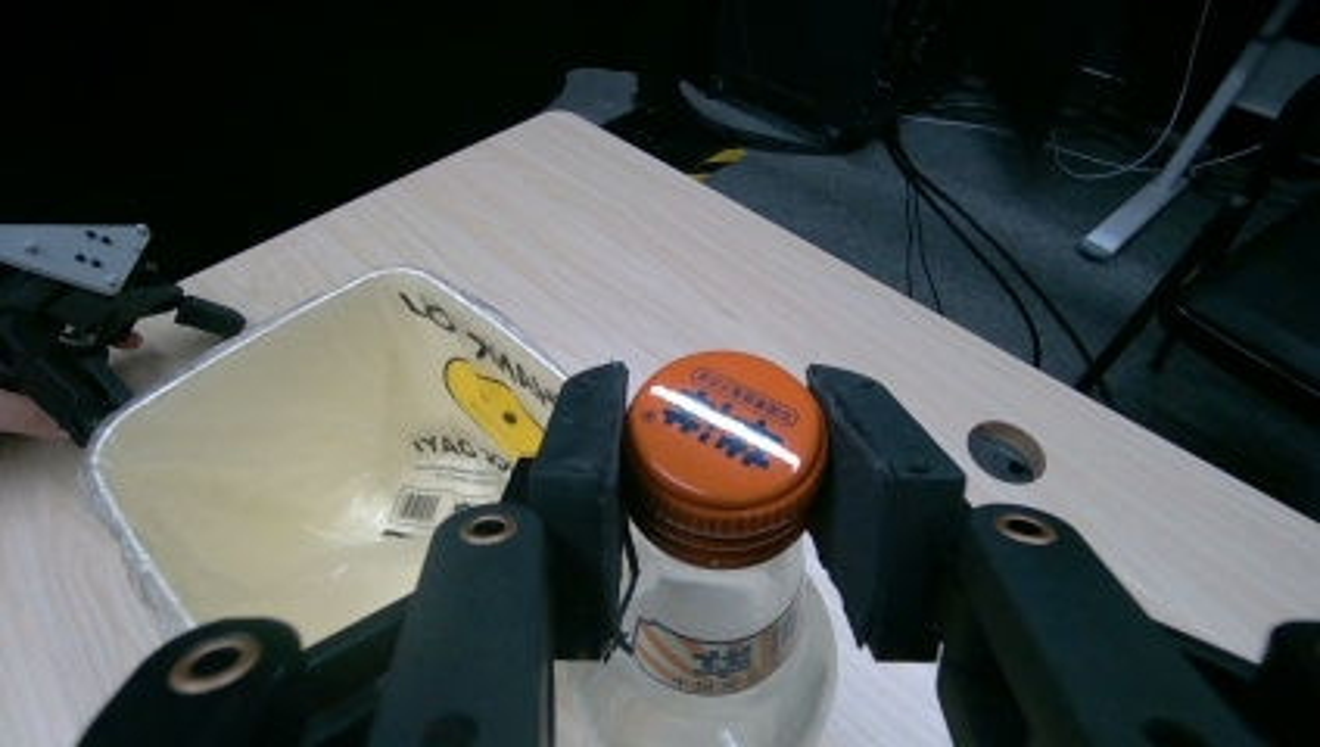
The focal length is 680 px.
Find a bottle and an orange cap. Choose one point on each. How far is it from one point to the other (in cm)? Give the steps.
Bottle: at (717, 676), depth ≈ 9.6 cm
Orange cap: at (726, 424), depth ≈ 8.9 cm
Offset across the image ≈ 3.7 cm
Depth offset = 9.6 - 8.9 = 0.7 cm
Distance = √(offset across the image² + depth offset²) = √(3.7² + 0.7²) = 3.8 cm
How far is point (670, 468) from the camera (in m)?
0.084
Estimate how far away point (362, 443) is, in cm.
38.1
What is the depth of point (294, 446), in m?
0.345
